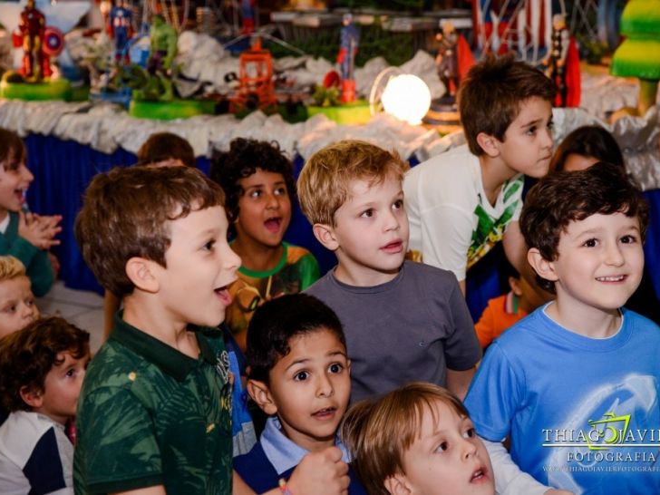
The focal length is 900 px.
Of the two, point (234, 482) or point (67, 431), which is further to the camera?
point (67, 431)

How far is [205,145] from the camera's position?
4.18m

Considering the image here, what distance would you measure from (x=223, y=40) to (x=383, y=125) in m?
2.38

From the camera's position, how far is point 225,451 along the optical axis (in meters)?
1.63

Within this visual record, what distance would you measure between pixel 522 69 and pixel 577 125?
86 cm

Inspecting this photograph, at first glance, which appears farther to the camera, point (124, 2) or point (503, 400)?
point (124, 2)

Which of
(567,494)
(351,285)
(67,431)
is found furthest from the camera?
(67,431)

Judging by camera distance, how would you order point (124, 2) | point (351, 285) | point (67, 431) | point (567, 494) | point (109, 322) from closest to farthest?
point (567, 494) < point (351, 285) < point (67, 431) < point (109, 322) < point (124, 2)

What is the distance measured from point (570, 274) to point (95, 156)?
350 centimetres

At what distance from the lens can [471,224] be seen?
2.60m

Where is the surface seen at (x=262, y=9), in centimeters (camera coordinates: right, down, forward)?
(-49, -171, 647)

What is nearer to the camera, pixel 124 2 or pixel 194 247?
pixel 194 247

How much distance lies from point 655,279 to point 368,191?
1.78 meters

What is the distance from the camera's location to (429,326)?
82.5 inches

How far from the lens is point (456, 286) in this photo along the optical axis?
7.07 ft

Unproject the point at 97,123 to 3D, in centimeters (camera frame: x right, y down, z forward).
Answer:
(-121, -65, 471)

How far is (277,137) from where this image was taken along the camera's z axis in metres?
3.92

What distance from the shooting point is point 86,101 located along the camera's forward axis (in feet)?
17.8

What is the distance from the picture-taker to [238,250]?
288 cm

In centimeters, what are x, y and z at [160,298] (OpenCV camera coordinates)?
(-30, 9, 159)

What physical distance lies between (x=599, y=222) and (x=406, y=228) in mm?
493

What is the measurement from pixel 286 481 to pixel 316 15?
4.30 metres

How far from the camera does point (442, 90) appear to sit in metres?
4.24
